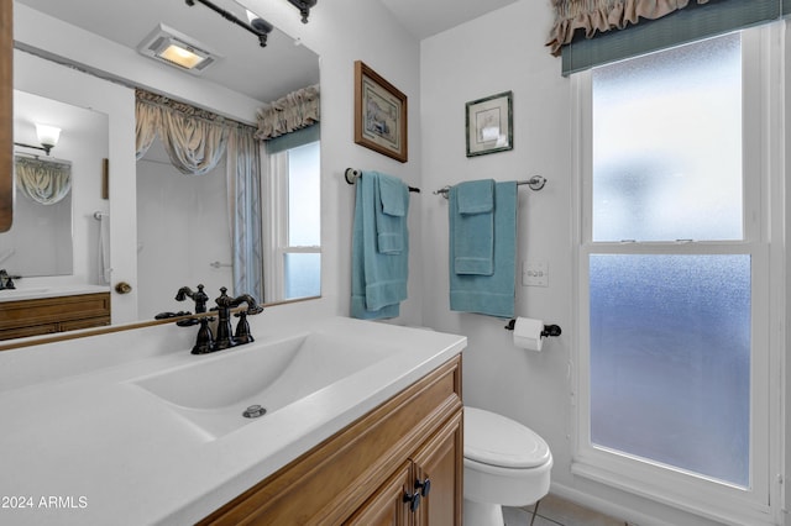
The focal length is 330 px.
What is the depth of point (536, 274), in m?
1.622
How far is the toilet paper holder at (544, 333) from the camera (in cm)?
153.7
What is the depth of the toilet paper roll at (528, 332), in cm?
151.5
